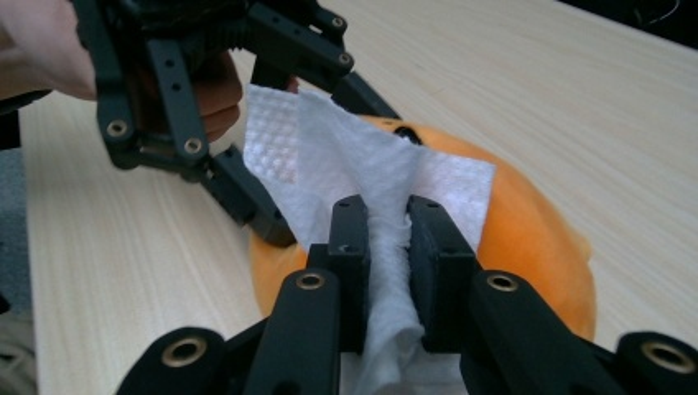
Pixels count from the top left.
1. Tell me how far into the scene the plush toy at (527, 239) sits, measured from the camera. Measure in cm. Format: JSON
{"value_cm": 11.0}
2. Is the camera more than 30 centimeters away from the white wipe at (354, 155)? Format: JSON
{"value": false}
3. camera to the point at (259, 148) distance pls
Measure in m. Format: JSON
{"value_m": 0.126}
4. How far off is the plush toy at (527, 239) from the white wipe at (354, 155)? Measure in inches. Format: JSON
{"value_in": 2.3}
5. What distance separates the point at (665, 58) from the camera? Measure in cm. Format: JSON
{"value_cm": 35.9}
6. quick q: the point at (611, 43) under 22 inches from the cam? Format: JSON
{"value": true}
